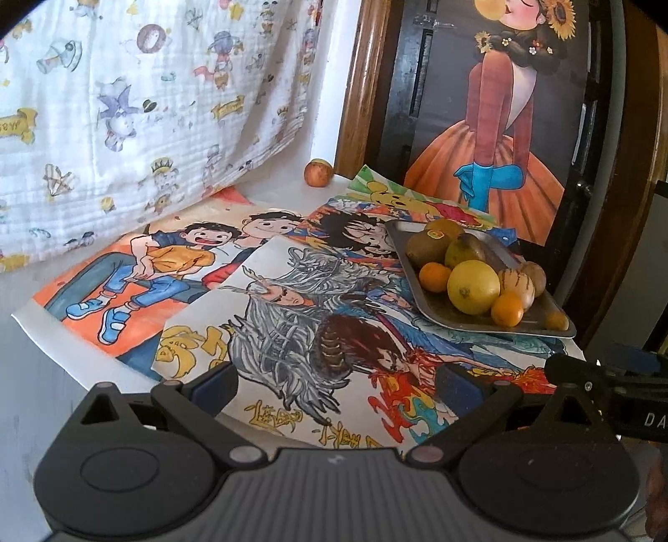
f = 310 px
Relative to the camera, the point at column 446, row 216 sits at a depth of 65.1 cm.
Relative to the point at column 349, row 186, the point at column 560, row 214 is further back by 20.4 cm.
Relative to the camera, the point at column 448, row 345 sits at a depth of 24.9 cm.
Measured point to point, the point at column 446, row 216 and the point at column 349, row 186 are 23.6 cm apart.
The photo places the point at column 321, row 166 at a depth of 65.7 cm.
